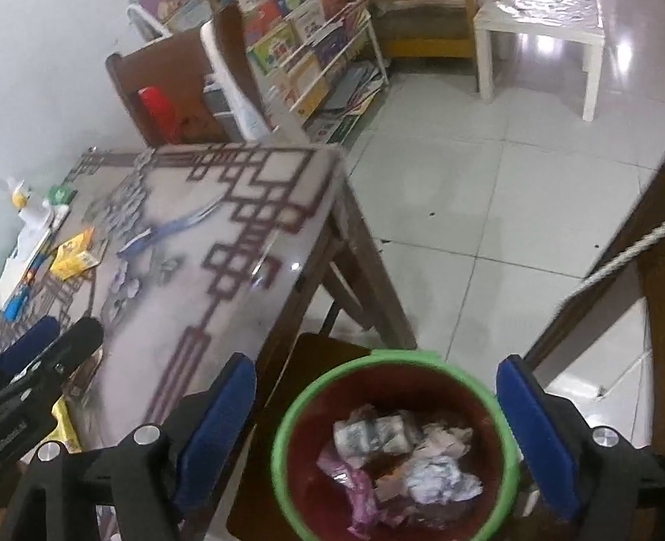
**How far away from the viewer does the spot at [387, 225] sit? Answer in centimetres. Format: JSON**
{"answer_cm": 132.6}

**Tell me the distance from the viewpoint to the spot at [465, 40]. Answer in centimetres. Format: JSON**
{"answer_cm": 142.6}

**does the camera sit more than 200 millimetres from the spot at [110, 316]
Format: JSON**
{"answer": true}

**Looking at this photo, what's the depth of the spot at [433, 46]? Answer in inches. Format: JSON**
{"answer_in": 60.7}

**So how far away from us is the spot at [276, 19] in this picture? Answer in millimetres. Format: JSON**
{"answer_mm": 1183}

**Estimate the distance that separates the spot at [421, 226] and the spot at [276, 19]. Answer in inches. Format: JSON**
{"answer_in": 37.9}

